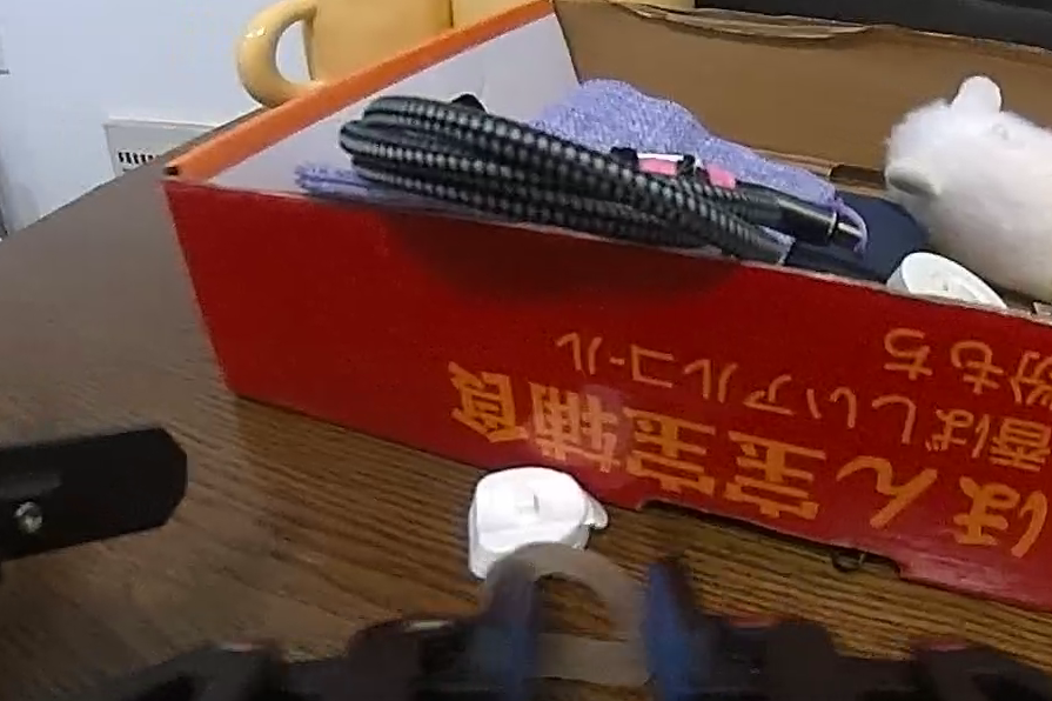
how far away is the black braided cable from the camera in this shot About 13.9 cm
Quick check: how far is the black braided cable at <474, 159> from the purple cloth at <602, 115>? About 13.3 cm
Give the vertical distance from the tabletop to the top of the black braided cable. About 9.7 cm
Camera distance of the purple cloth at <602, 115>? About 26.2 cm
